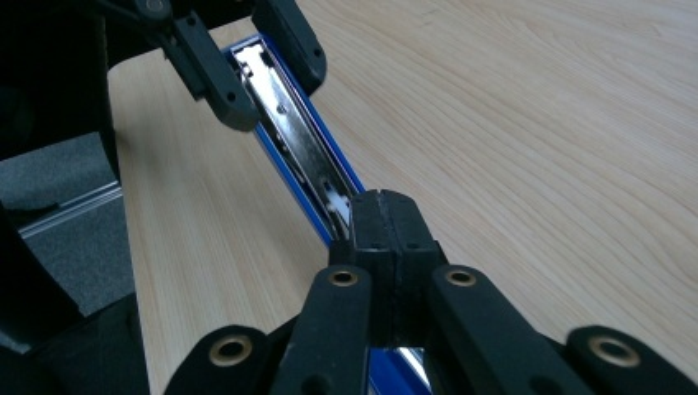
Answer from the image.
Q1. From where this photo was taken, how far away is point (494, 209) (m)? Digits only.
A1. 0.193

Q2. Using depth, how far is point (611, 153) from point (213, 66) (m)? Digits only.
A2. 0.218

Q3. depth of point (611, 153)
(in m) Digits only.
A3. 0.207

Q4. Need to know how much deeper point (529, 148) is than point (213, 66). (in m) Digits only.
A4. 0.099

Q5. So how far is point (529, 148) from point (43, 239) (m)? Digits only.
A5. 1.411

